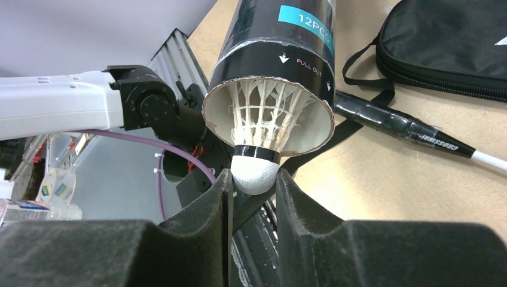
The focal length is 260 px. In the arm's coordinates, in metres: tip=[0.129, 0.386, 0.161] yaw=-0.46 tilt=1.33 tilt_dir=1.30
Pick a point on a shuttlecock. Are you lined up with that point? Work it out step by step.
Shuttlecock: at (269, 101)
Spot straight below the gripper: (348, 206)
Gap right in the image ≈ 0.028 m (measured in the arm's xy plane; from this camera angle, the point appears left of the landing spot)
Gap up in the image ≈ 0.025 m
Image right, in the arm's axes = (cos(yaw), sin(yaw)) = (cos(-0.46), sin(-0.46)) = (0.896, -0.444)
Image up, in the arm's axes = (-sin(yaw), cos(yaw)) = (0.444, 0.896)
Move = gap right × image right + gap up × image up = 0.028 × (0.896, -0.444) + 0.025 × (0.444, 0.896) = (0.036, 0.010) m
New position = tip + move = (0.129, 0.386) + (0.036, 0.010) = (0.165, 0.396) m
Length of the move = √(0.036² + 0.010²) = 0.037 m
Lined up (within 0.02 m)? 0.037 ≥ 0.02, so no
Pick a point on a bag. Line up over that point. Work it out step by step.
Bag: at (440, 41)
Spot straight below the gripper: (348, 206)
Gap right in the image ≈ 0.111 m
Gap up in the image ≈ 0.135 m
Image right, in the arm's axes = (cos(yaw), sin(yaw)) = (cos(-0.46), sin(-0.46)) = (0.896, -0.444)
Image up, in the arm's axes = (-sin(yaw), cos(yaw)) = (0.444, 0.896)
Move = gap right × image right + gap up × image up = 0.111 × (0.896, -0.444) + 0.135 × (0.444, 0.896) = (0.159, 0.072) m
New position = tip + move = (0.129, 0.386) + (0.159, 0.072) = (0.288, 0.458) m
Length of the move = √(0.159² + 0.072²) = 0.175 m
Lined up before moving (within 0.02 m)? 0.175 ≥ 0.02, so no
